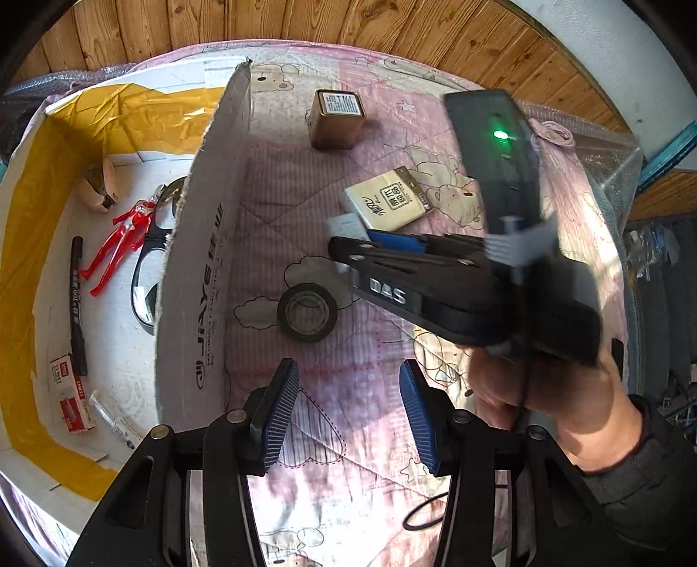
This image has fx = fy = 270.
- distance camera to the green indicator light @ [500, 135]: 7.3 cm.
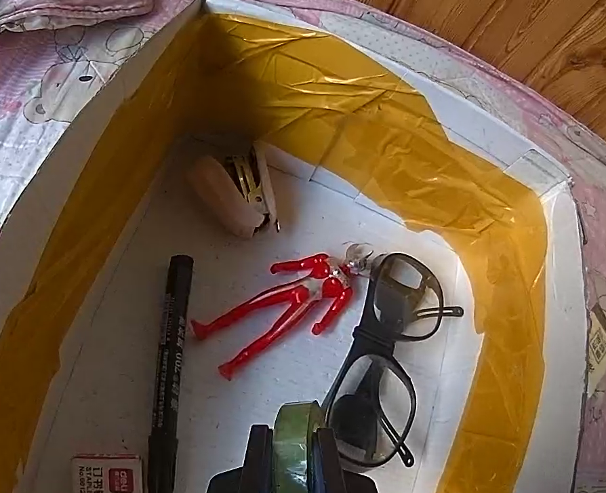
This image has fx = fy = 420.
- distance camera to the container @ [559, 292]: 18.5 cm.
